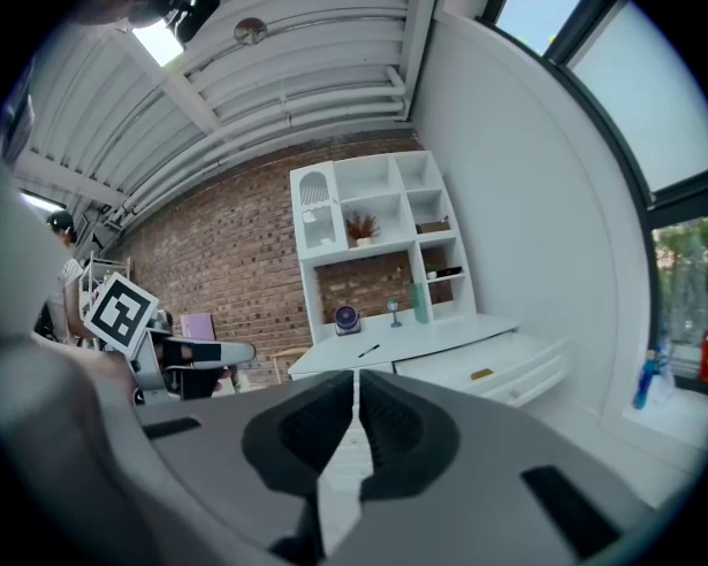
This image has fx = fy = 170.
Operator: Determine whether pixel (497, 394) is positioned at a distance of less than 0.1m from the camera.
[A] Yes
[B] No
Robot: B
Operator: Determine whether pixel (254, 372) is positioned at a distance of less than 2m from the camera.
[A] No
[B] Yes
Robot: B
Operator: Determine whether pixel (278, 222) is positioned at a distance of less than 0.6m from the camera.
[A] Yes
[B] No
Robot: B
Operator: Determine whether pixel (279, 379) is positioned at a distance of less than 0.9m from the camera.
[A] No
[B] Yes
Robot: A
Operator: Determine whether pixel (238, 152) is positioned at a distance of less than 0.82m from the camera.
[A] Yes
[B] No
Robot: B
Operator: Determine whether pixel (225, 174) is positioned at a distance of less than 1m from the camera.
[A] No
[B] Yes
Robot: A
